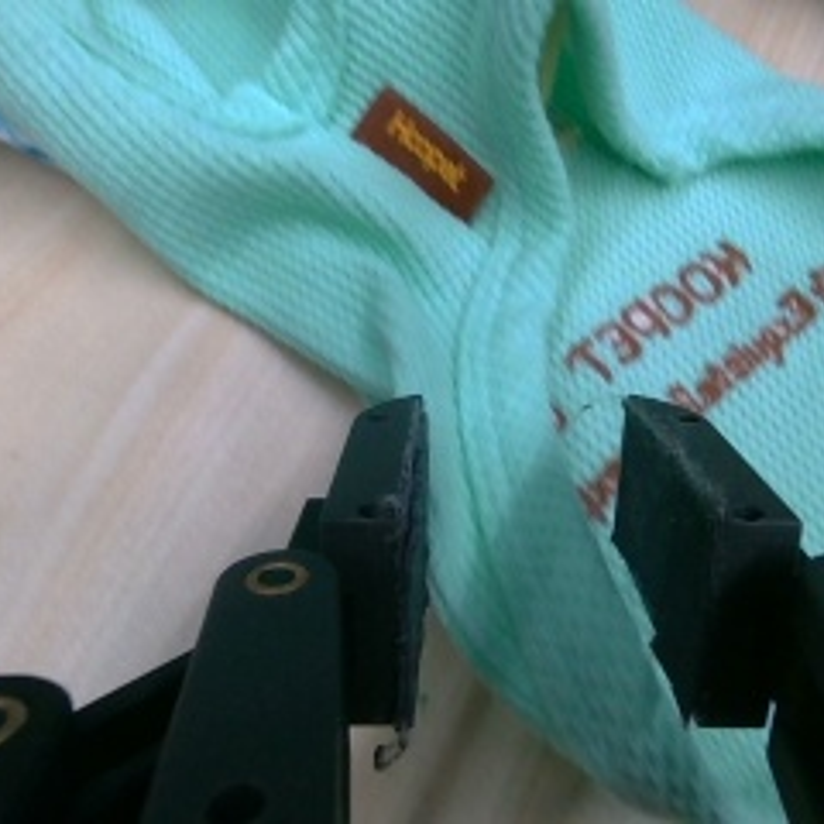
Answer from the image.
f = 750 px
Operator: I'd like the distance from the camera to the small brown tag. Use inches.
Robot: Seen from the camera, the small brown tag lies at a depth of 5.7 inches.
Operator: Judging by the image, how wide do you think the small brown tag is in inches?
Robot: The width of the small brown tag is 0.4 inches.
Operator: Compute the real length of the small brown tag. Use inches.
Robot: The estimate for the length of the small brown tag is 1.1 inches.
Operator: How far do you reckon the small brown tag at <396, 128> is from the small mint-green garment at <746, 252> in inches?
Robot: distance from the small brown tag at <396, 128> to the small mint-green garment at <746, 252> is roughly 3.0 inches
